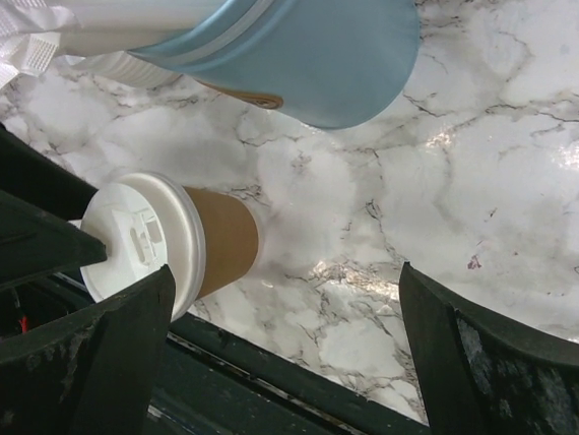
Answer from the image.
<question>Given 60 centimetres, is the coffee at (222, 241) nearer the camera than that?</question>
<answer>Yep</answer>
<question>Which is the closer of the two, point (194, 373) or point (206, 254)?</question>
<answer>Point (206, 254)</answer>
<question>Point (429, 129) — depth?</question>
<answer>24.0 centimetres</answer>
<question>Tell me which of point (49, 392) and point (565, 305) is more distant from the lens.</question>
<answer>Point (565, 305)</answer>
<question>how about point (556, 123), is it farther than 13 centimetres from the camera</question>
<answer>Yep</answer>
